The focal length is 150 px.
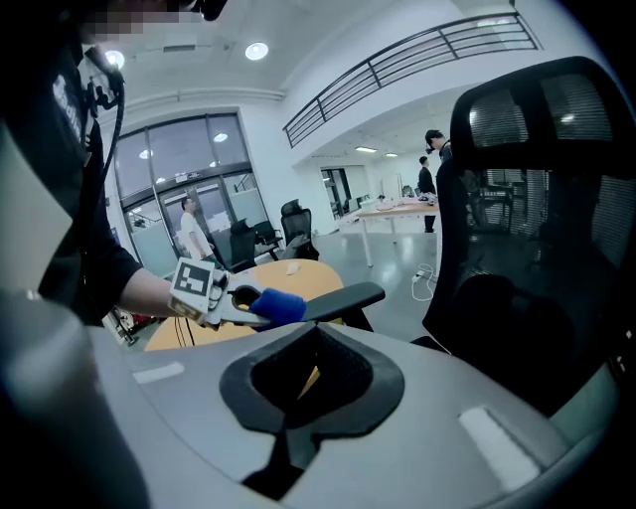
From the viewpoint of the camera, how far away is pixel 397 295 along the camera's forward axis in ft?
4.508

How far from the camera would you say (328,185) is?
5.486 m

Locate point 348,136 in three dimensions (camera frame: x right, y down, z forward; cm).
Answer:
(72.4, -267.1, 307.2)

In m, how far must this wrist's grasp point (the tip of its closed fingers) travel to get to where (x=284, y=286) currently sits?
0.588

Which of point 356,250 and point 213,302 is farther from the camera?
point 356,250

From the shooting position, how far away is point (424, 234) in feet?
8.393

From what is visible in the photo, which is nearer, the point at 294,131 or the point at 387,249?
the point at 387,249

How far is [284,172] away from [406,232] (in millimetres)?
3708

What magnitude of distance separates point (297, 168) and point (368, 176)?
347.0cm

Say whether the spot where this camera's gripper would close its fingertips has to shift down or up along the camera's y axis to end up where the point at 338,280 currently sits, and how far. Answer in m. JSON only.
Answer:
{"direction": "down", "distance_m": 0.078}

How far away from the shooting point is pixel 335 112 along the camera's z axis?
272.3 centimetres

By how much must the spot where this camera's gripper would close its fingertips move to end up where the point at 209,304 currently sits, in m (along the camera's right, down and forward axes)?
(-0.170, 0.039, 0.099)

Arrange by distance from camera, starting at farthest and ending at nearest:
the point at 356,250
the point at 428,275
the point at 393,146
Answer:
the point at 393,146 → the point at 356,250 → the point at 428,275

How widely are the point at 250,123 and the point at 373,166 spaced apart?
525.2 centimetres

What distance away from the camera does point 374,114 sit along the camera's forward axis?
2.206 metres

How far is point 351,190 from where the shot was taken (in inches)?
226.12

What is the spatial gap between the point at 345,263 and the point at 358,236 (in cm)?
147.2

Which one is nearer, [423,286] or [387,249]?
[423,286]

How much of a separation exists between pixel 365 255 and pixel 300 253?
53.17 inches

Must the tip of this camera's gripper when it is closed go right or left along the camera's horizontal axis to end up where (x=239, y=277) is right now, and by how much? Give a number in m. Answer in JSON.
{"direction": "left", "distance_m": 0.152}

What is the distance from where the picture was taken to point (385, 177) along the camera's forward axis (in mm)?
5926

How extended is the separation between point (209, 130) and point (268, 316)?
201.58 inches

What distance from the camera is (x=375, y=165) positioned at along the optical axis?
20.189 ft

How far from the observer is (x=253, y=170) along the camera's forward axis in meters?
3.774

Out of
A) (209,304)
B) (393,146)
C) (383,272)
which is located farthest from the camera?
(393,146)

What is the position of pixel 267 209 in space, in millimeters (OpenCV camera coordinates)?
(-1421, -1114, 4071)

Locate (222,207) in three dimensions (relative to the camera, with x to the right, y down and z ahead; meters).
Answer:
(-2.505, -1.078, 3.474)
